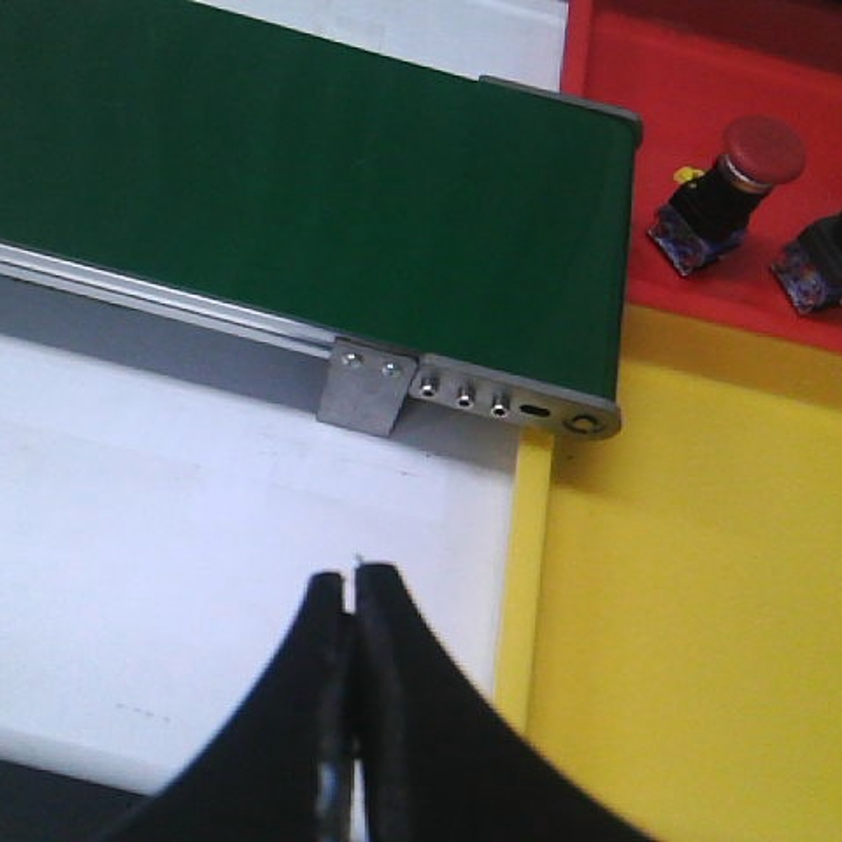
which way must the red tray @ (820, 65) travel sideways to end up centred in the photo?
left
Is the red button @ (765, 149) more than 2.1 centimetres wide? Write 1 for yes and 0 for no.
1
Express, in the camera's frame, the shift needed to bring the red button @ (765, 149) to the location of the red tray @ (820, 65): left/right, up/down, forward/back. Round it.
right by 11 centimetres, up by 9 centimetres and forward by 15 centimetres
